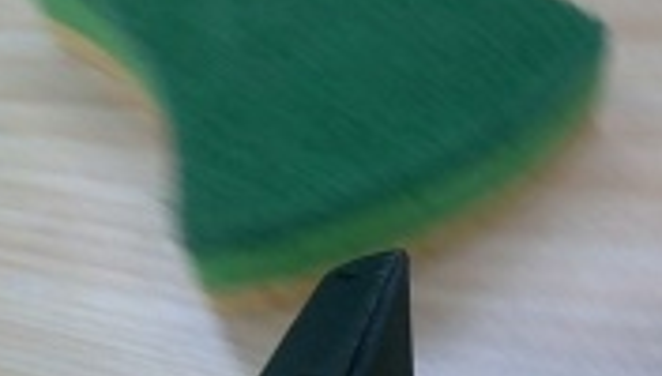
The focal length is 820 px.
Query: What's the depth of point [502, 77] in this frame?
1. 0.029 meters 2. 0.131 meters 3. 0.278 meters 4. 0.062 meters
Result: 2
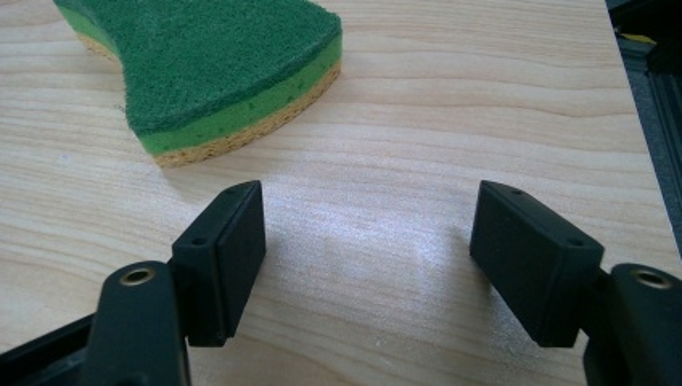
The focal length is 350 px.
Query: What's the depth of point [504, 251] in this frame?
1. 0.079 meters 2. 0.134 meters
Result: 1
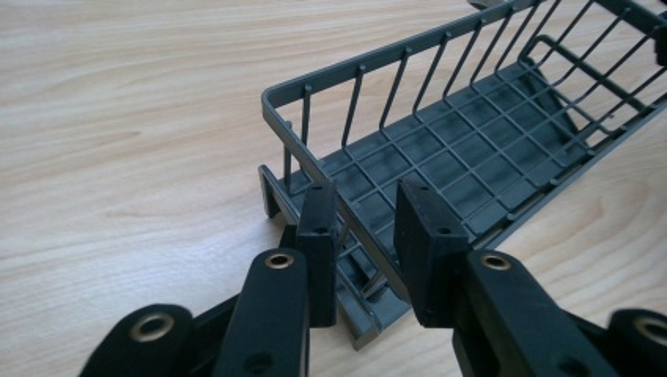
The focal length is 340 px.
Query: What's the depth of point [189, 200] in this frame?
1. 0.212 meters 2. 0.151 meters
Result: 1
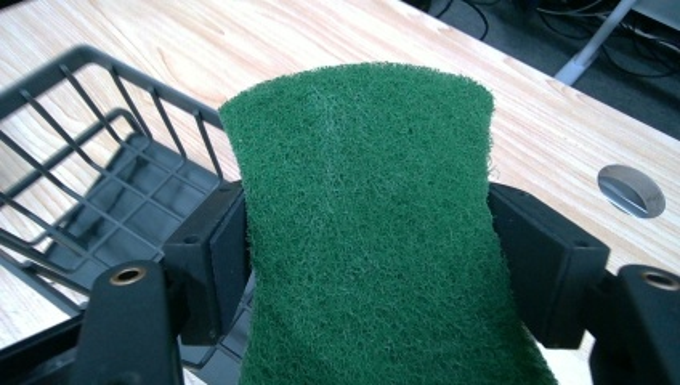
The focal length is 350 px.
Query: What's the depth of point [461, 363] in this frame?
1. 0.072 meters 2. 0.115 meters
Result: 1
